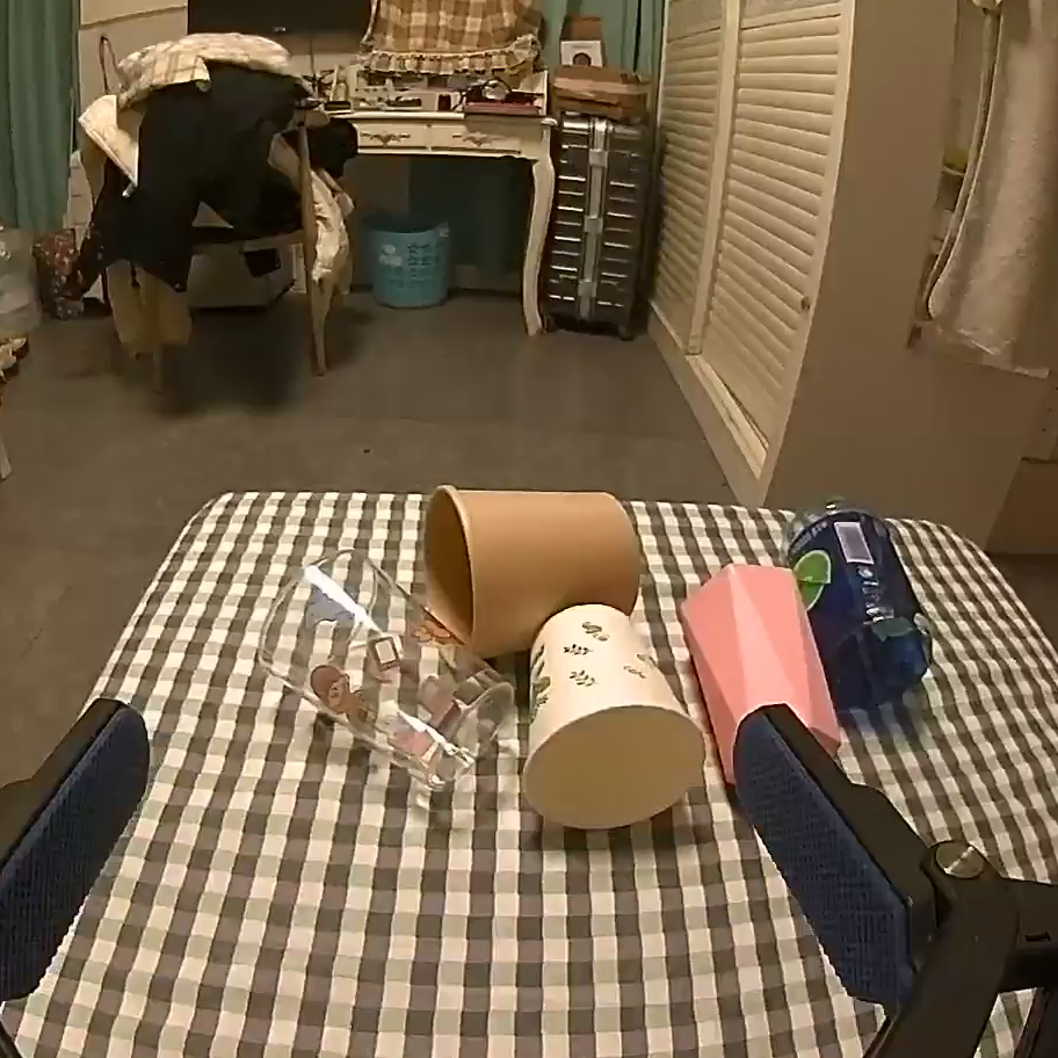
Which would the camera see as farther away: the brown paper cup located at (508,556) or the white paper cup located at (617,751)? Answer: The brown paper cup
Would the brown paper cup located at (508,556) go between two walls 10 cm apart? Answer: Yes
